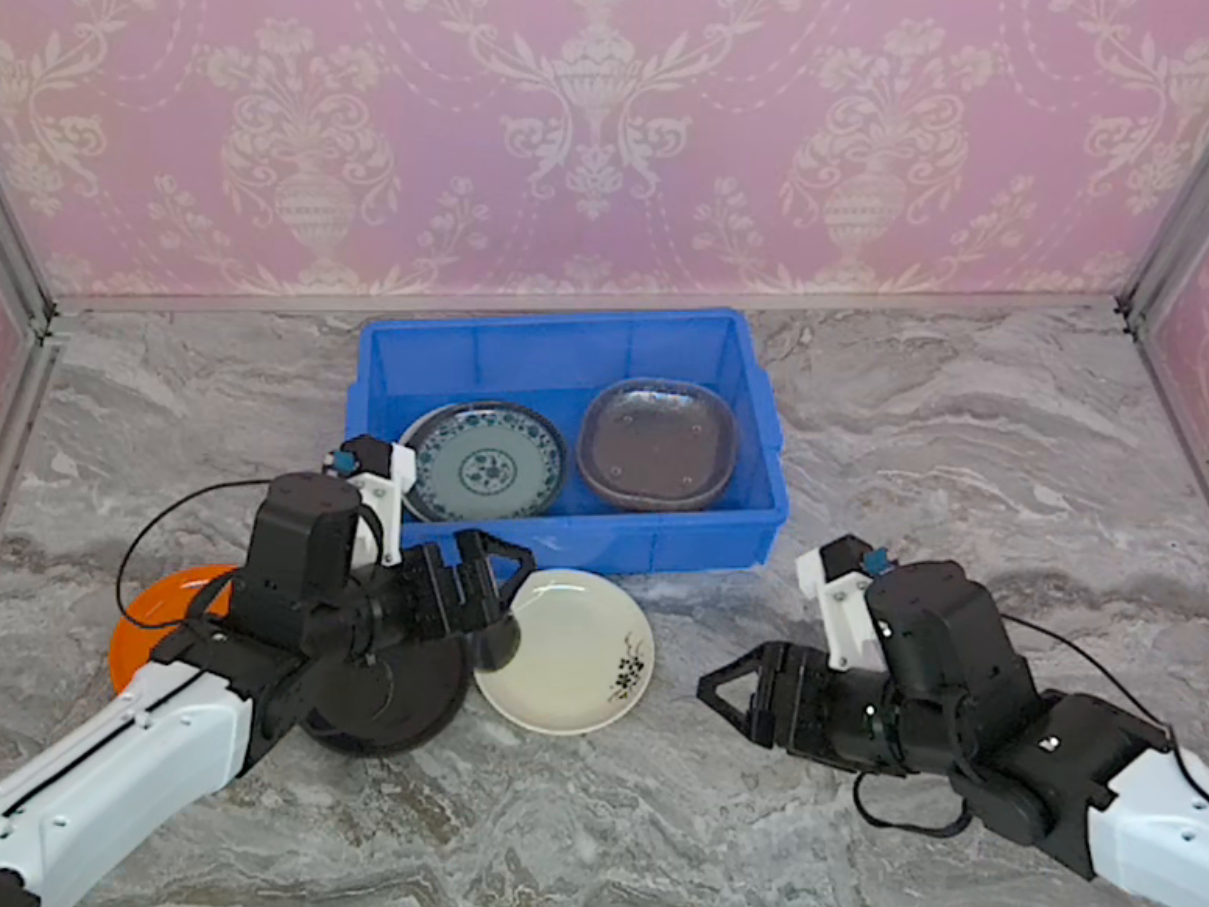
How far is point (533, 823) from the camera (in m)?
0.89
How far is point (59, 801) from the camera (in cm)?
50.1
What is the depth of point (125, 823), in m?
0.54
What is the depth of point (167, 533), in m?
1.06
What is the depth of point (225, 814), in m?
0.89
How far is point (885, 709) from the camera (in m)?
0.69
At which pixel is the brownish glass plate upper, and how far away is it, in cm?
(655, 441), 110.0 cm
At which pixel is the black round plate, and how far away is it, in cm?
(387, 694), 77.0 cm
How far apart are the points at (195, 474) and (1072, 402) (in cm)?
86.4
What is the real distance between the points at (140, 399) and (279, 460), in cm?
16.8
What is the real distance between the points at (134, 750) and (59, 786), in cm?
4.4
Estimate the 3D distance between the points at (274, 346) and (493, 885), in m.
0.60
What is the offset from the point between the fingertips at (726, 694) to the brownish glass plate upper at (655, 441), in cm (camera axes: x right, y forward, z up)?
-2.0, 27.9, 17.2
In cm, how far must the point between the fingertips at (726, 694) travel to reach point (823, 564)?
11.9
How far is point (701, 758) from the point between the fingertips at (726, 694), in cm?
12.1
